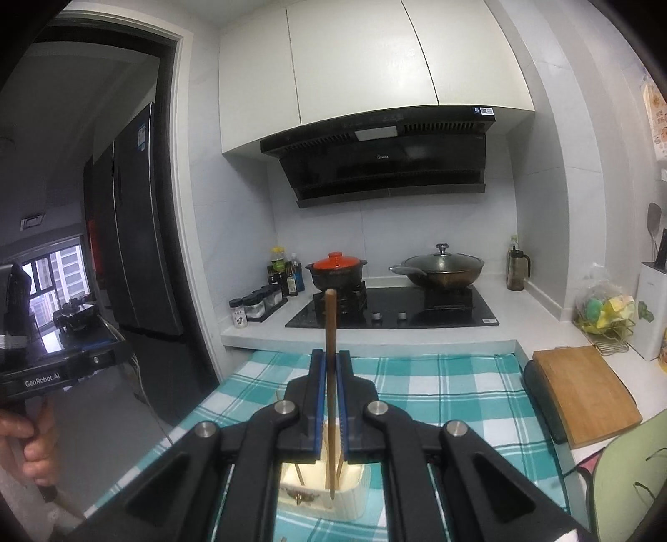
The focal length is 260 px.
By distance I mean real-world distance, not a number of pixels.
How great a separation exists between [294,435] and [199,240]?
91.8 centimetres

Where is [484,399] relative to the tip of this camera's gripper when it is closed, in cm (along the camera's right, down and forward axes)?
(36.0, 22.1, 34.6)

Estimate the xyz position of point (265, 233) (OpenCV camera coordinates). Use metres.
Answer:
(-0.322, -0.281, 1.260)

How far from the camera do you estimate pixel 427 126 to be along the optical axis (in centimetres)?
73.5

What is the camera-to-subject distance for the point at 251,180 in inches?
44.47

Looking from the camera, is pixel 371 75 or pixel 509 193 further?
pixel 509 193

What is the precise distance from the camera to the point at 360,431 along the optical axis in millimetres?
69

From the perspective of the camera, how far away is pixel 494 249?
3.374 ft

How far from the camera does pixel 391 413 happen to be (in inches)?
2.84

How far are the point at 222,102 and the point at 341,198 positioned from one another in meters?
0.722

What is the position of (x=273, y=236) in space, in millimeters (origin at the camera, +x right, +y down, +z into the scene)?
(-293, -277, 1323)

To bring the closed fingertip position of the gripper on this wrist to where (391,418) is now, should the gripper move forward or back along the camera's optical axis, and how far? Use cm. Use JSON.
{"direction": "back", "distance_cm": 6.0}

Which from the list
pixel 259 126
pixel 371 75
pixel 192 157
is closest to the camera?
pixel 371 75

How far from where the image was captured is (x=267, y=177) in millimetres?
1263

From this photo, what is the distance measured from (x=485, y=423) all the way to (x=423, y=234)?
35.70 inches

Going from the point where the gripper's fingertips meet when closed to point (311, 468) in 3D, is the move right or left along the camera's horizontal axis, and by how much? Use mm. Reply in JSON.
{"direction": "left", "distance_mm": 32}

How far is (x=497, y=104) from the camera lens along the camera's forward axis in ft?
1.803

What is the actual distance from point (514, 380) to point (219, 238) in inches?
43.29

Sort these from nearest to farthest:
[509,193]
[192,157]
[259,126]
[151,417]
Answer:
[192,157], [259,126], [509,193], [151,417]

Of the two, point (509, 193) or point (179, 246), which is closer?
point (179, 246)

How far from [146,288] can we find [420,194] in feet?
4.312

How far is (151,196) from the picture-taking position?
0.782 m

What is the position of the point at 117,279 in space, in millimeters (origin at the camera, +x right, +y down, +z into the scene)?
(-1173, -52, 1063)

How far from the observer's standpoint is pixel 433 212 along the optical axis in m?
1.083

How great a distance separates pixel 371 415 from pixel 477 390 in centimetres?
59.6

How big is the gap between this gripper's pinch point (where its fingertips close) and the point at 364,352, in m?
0.640

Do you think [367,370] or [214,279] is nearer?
[367,370]
